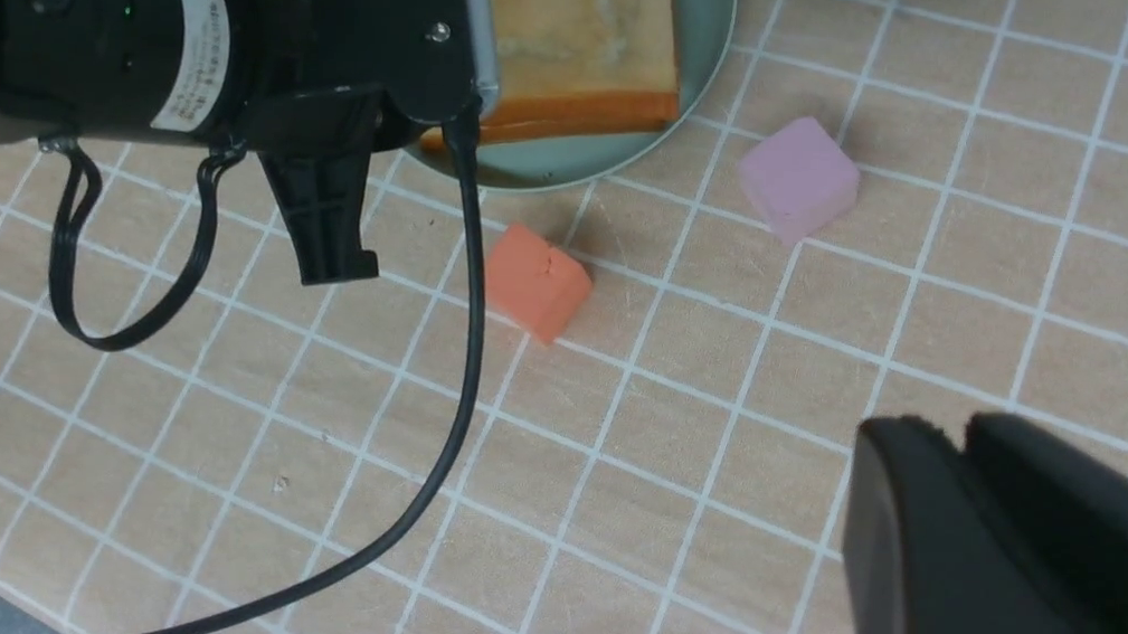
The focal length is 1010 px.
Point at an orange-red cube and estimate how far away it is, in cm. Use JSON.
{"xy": [538, 280], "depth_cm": 43.2}
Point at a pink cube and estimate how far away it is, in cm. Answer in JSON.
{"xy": [796, 168], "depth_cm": 42.3}
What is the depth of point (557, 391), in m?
0.451
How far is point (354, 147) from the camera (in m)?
0.323
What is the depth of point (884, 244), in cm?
44.0
